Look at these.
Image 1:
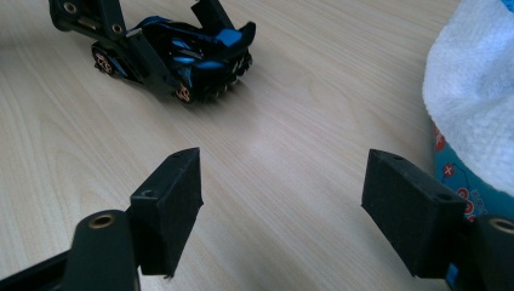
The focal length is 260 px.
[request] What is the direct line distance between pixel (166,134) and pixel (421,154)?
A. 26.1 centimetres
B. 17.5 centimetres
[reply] B
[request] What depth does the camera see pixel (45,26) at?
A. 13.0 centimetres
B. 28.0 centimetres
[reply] B
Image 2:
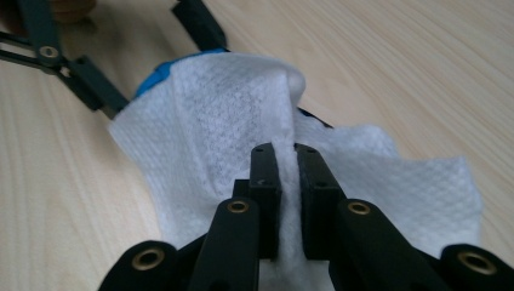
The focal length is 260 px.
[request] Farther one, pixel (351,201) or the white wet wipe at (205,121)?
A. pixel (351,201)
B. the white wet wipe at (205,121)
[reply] B
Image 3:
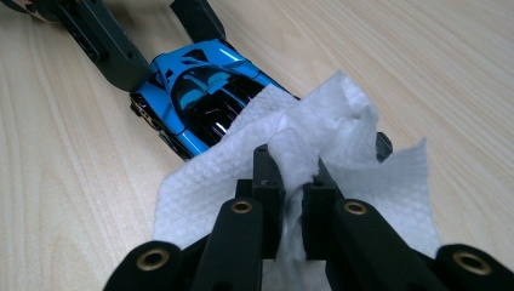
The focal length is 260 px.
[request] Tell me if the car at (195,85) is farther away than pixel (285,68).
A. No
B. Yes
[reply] A
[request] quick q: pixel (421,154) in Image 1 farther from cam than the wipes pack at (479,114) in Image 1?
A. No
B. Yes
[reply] B
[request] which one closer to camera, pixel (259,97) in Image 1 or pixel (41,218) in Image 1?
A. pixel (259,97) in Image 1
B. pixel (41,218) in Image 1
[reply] B
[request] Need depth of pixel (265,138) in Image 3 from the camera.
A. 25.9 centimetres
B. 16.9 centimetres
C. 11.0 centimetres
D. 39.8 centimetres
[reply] C
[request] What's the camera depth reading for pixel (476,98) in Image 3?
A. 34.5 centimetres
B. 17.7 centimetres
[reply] B
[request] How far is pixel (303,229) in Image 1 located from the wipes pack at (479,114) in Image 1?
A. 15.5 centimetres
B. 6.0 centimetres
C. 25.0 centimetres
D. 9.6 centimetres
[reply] D
